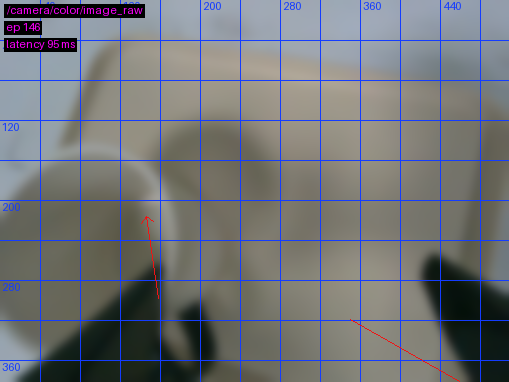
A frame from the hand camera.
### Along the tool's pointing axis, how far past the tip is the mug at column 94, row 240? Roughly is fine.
Still 4 inches.

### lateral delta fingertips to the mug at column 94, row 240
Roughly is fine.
About 5 inches left, I think.

